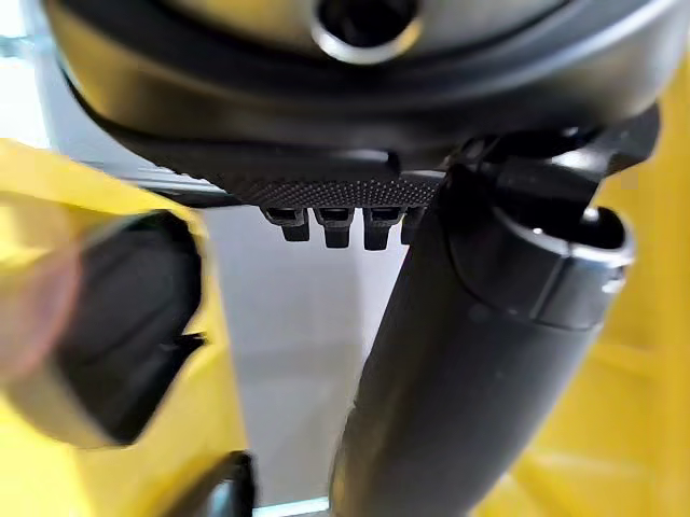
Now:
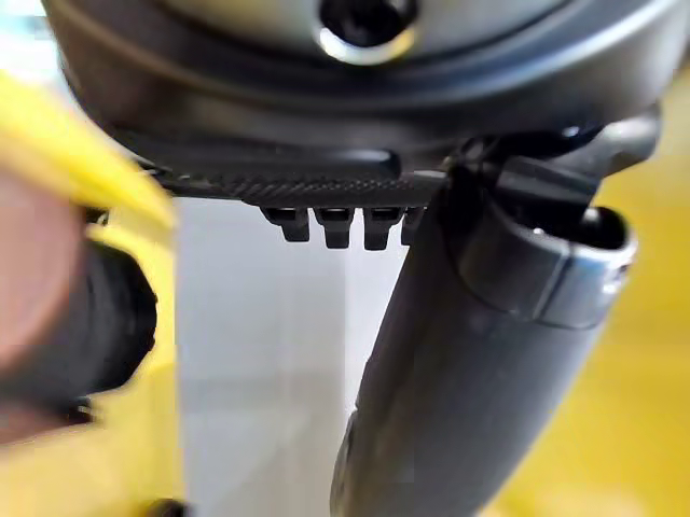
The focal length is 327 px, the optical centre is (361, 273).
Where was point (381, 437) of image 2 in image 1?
on the gripper
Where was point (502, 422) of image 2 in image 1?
on the gripper
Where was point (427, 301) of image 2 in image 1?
on the gripper
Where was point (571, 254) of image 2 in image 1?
on the gripper
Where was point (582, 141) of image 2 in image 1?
on the gripper
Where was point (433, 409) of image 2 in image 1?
on the gripper
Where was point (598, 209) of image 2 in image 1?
on the gripper
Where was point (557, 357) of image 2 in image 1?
on the gripper
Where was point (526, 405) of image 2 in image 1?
on the gripper
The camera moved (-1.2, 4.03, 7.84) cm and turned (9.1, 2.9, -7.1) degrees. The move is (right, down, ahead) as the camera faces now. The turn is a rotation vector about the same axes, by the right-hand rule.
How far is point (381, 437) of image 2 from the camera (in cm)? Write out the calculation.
In image 1: it moves with the camera, so can't triangulate
Estimated depth ≈ 7.5 cm
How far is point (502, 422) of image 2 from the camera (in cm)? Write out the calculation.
In image 1: it moves with the camera, so can't triangulate
Estimated depth ≈ 6.4 cm
